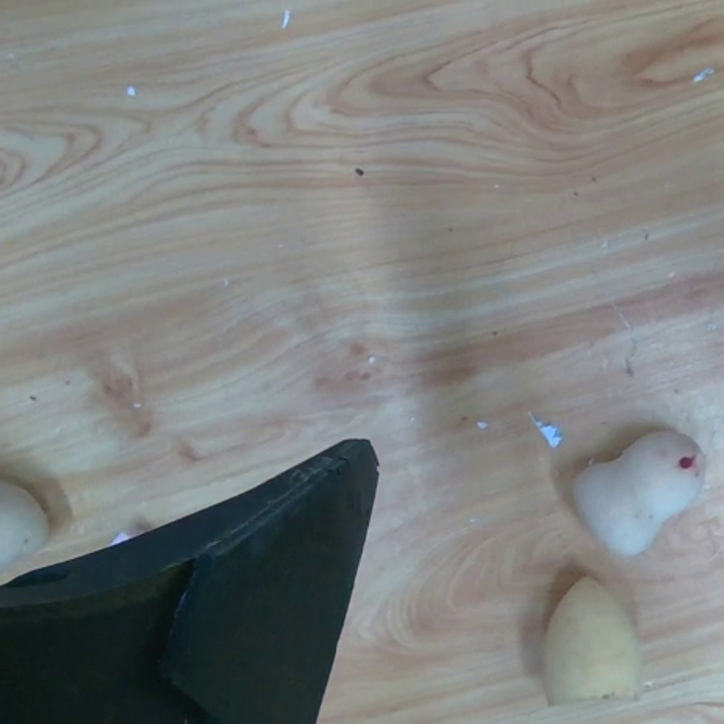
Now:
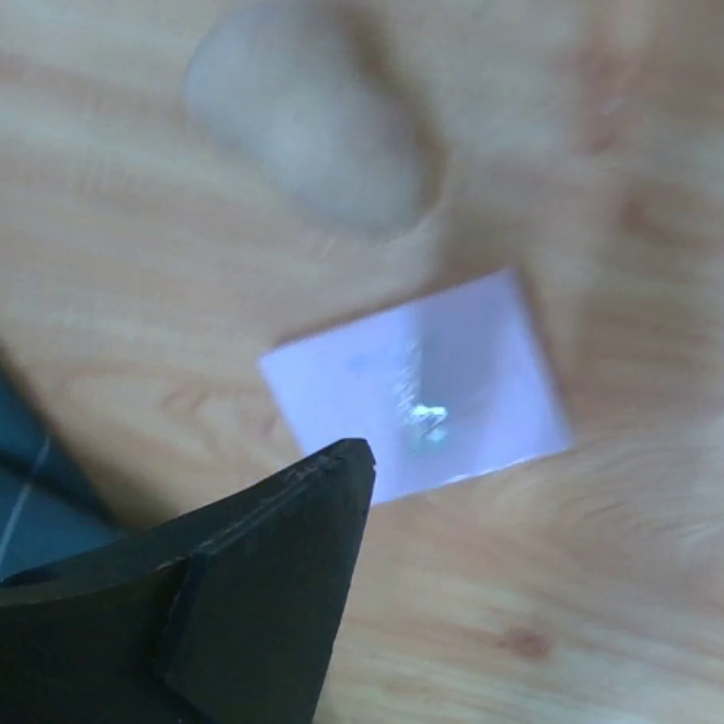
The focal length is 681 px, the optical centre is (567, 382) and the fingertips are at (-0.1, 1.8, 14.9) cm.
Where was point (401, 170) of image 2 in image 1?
[4, 514]
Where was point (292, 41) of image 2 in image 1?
out of view
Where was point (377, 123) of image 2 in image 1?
out of view
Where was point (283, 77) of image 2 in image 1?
out of view
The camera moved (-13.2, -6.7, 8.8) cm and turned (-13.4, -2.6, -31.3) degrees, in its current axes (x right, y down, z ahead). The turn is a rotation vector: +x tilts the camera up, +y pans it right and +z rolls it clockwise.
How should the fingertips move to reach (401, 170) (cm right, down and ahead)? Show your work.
In image 1: (4, 514)
Lens distortion: small
Without the rotation = (4, 514) rotated by (13.4, 2.6, 31.3) degrees = (91, 57)
Parallax in x = 91 - 401 = -310 px
Pixels from centre = 91 - 567 = -476 px
Depth = (focal length · move right - pixels from centre · move ahead) / parallax = (681 · (-13.2) - (-476) · 8.8) / (-310) = (-8989.2 - (-4188.8)) / (-310) = -4800.4 / (-310) = 15.5 cm
Right of the camera = (x - centre x) · depth / focal length = (401 - 567) · 15.5 / 681 = -3.8 cm
Down from the camera = (y - centre y) · depth / focal length = (170 - 382) · 15.5 / 681 = -4.8 cm
From the fingertips = (right, down, depth) - fingertips = (-3.8, -4.8, 15.5) - (-0.1, 1.8, 14.9) = (-3.7, -6.6, 0.6) cm
Between the fingers? no
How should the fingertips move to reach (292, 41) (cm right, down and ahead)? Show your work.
In image 1: out of view, so can't triangulate
Depth ≈ 13.5 cm
Right of the camera = (x - centre x) · depth / focal length = (292 - 567) · 13.5 / 681 = -5.5 cm
Down from the camera = (y - centre y) · depth / focal length = (41 - 382) · 13.5 / 681 = -6.8 cm
From the fingertips = (right, down, depth) - fingertips = (-5.5, -6.8, 13.5) - (-0.1, 1.8, 14.9) = (-5.4, -8.6, -1.4) cm
Between the fingers? no
